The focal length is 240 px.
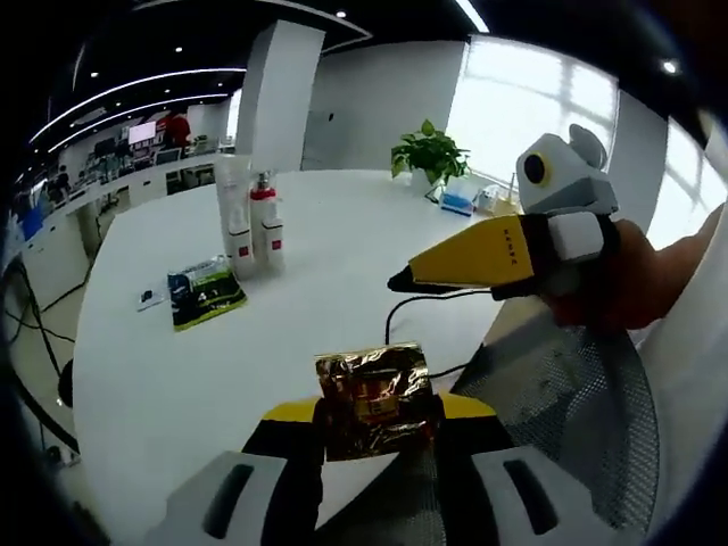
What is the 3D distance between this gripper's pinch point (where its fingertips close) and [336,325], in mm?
179

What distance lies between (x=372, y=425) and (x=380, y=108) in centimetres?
314.1

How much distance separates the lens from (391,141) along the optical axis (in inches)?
95.48

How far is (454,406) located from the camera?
0.094m

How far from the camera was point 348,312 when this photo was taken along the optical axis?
0.323 metres

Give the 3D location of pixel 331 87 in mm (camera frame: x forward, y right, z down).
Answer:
(2498, -619, -2869)

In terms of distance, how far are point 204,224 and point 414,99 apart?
265.4 centimetres

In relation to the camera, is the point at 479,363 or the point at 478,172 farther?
the point at 478,172

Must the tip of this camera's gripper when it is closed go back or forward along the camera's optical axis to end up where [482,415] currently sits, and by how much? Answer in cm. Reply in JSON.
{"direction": "back", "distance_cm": 4.2}

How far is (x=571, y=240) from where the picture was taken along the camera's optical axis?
82 millimetres

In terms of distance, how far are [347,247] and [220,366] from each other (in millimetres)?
335

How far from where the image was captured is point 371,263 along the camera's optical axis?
1.451ft

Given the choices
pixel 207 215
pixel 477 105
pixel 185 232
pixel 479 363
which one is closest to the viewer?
pixel 479 363

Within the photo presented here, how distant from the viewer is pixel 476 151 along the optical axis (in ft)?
6.585

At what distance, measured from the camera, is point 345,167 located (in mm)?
2924

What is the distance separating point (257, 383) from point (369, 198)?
0.760 metres

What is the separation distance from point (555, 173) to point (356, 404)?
0.189m

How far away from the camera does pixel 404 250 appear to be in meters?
0.510

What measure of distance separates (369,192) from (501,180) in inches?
70.21

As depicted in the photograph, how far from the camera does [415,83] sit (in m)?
1.950

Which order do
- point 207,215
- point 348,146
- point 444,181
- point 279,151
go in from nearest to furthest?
1. point 207,215
2. point 444,181
3. point 279,151
4. point 348,146

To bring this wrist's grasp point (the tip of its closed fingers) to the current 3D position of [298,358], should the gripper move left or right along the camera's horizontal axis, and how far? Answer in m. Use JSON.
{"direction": "left", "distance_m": 0.081}

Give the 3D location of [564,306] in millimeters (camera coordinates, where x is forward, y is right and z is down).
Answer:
(123, 126, 12)

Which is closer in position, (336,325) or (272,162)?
(336,325)

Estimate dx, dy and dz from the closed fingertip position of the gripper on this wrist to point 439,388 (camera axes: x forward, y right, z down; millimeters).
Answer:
(119, 74, 60)

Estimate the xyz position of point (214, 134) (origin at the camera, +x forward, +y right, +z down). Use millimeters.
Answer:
(3952, -3889, -3714)

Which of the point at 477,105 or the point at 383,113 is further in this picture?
the point at 383,113
